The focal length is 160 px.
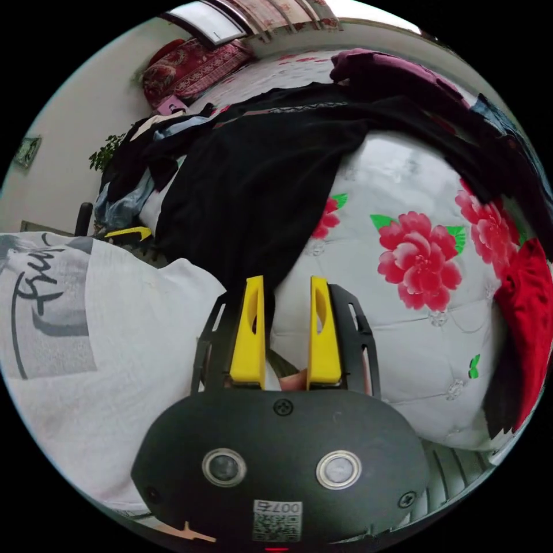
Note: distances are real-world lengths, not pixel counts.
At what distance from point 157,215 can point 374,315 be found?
72.1 cm

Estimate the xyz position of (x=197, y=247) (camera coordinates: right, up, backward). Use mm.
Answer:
(-189, 84, -355)

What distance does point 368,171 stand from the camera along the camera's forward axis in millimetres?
231

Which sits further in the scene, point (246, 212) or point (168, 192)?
point (168, 192)

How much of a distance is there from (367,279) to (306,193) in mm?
181

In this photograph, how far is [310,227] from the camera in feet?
0.846

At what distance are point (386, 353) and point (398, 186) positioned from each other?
28.0 cm

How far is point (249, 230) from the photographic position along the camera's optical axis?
0.299 meters

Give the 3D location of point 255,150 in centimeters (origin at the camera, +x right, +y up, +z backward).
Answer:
(-5.1, 32.6, -31.9)

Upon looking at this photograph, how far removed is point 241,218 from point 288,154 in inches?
6.91

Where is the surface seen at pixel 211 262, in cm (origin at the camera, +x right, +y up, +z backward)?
(-13.9, 4.3, -32.9)

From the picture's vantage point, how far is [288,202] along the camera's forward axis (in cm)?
27.5

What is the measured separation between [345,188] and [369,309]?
0.690 feet

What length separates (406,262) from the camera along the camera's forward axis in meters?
0.196

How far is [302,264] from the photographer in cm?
25.4

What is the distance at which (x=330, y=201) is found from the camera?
0.253 metres

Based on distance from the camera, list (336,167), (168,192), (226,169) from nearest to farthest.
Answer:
(336,167) → (226,169) → (168,192)

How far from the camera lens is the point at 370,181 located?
229 mm

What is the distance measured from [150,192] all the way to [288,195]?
737 mm

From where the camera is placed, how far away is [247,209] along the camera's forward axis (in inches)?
11.95

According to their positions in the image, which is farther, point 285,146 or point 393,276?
point 285,146

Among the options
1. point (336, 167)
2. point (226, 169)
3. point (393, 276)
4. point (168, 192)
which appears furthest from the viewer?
point (168, 192)
